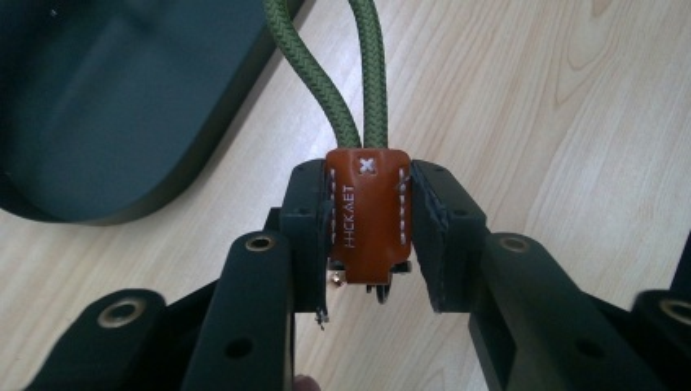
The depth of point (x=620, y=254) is 8.4 inches.
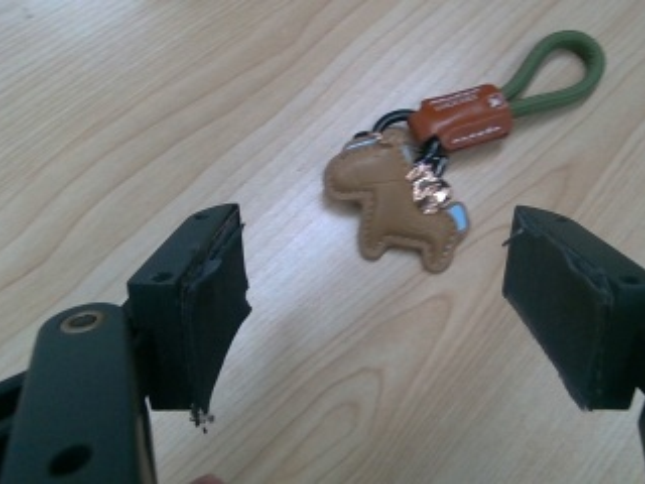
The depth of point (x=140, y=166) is 6.8 inches.
